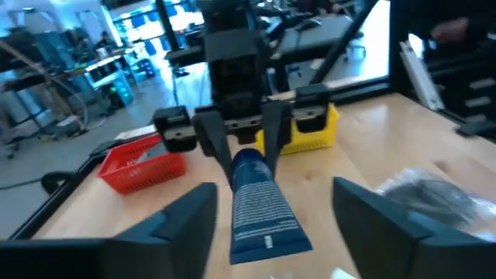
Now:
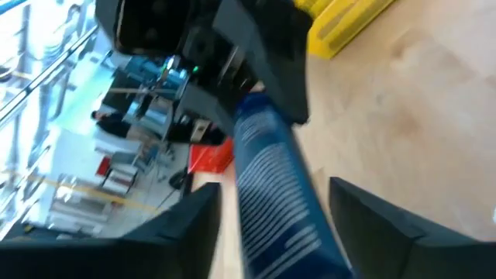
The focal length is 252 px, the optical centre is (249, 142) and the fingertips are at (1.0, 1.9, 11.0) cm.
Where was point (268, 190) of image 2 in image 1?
[265, 200]
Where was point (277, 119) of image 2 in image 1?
[268, 171]
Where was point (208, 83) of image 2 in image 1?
[224, 121]
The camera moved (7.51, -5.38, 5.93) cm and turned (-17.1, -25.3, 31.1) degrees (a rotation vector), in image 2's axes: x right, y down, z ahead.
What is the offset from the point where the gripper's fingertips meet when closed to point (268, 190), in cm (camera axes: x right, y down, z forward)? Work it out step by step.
Match in image 1: (265, 200)
Lens distortion: small
Corrected for the turn = (265, 200) rotated by (17.1, 25.3, -31.1) degrees = (394, 77)
Shift in x = 394 - 268 = 126 px
Pixels from centre = 394 - 249 = 145 px
Depth = (focal length × move right - pixels from centre × move ahead) / shift = (252 × 7.51 - 145 × 5.93) / 126 = (1892.52 - 859.85) / 126 = 1032.67 / 126 = 8.2 cm
Right of the camera = (x - centre x) × depth / focal length = (268 - 249) × 8.2 / 252 = 0.6 cm
Down from the camera = (y - centre y) × depth / focal length = (190 - 142) × 8.2 / 252 = 1.6 cm
From the fingertips = (right, down, depth) - fingertips = (0.6, 1.6, 8.2) - (1.0, 1.9, 11.0) = (-0.4, -0.3, -2.8) cm
Between the fingers? maybe
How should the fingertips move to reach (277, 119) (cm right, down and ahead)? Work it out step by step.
Match in image 1: (268, 171)
Lens distortion: small
Corrected for the turn = (268, 171) rotated by (17.1, 25.3, -31.1) degrees = (381, 46)
Shift in x = 381 - 277 = 104 px
Pixels from centre = 381 - 249 = 132 px
Depth = (focal length × move right - pixels from centre × move ahead) / shift = (252 × 7.51 - 132 × 5.93) / 104 = (1892.52 - 782.76) / 104 = 1109.76 / 104 = 10.7 cm
Right of the camera = (x - centre x) × depth / focal length = (277 - 249) × 10.7 / 252 = 1.2 cm
Down from the camera = (y - centre y) × depth / focal length = (119 - 142) × 10.7 / 252 = -1.0 cm
From the fingertips = (right, down, depth) - fingertips = (1.2, -1.0, 10.7) - (1.0, 1.9, 11.0) = (0.2, -2.9, -0.3) cm
Between the fingers? no
